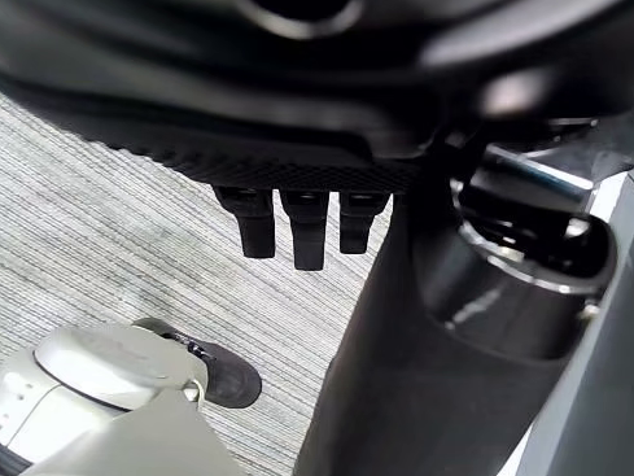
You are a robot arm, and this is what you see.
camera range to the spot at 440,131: 6.5 cm
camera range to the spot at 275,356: 59.5 cm
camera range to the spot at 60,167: 52.7 cm
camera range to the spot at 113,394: 23.6 cm
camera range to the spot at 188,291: 56.2 cm
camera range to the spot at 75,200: 53.0 cm
